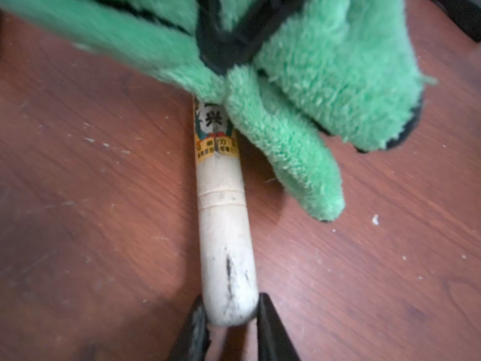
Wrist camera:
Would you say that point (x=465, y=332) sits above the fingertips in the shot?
No.
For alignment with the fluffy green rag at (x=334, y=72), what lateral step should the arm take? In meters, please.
Right 0.030m.
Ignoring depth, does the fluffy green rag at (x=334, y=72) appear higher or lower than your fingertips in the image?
Higher.
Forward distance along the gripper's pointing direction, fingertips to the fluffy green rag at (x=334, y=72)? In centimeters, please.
0.7cm.
